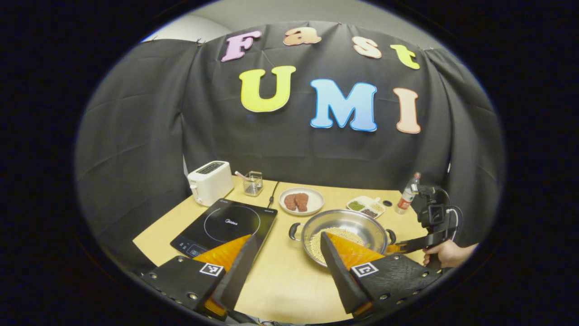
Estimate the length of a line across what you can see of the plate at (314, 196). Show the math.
Actual size ≈ 22.5 cm
Edge pixels: (278, 201), (324, 201)
Size in the image = 324 - 278 = 46 px
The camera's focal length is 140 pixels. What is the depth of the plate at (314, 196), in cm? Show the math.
Depth = focal length × actual size / size in the image = 140 × 22.5 / 46 = 68.5 cm
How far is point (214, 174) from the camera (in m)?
0.627
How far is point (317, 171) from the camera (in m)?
0.877
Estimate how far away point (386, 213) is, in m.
0.572
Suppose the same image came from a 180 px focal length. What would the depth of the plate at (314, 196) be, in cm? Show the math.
Depth = focal length × actual size / size in the image = 180 × 22.5 / 46 = 88.0 cm
